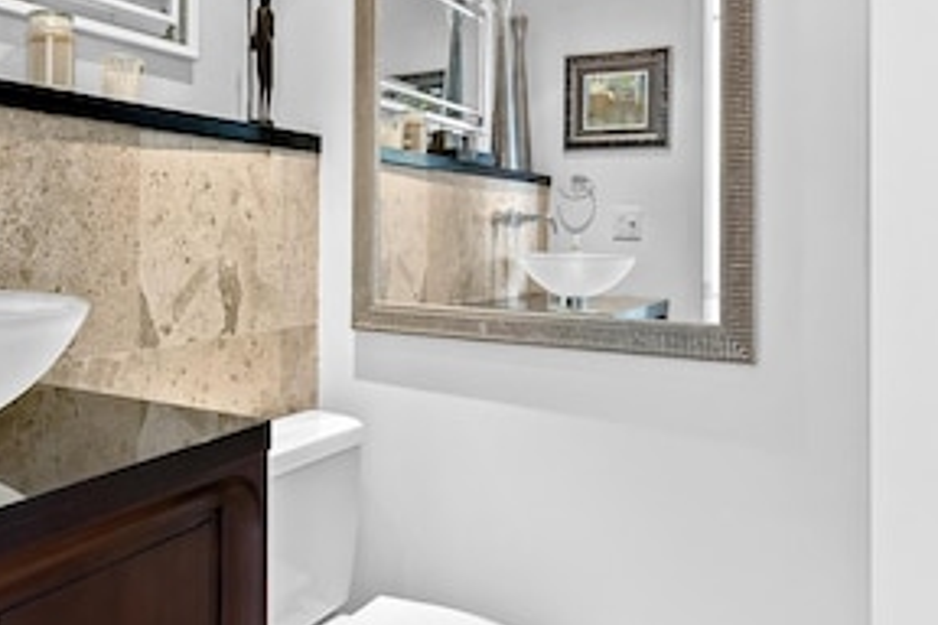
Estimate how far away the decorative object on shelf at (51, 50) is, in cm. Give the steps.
Edges: (52, 10), (51, 88)
Physical size ≈ 13.6 cm
Size in pixels = √((52 - 51)² + (88 - 10)²) = 78 px
Focal length ≈ 880 px
Distance from the camera = focal length · physical size / size in pixels = 880 · 13.6 / 78 = 153.4 cm
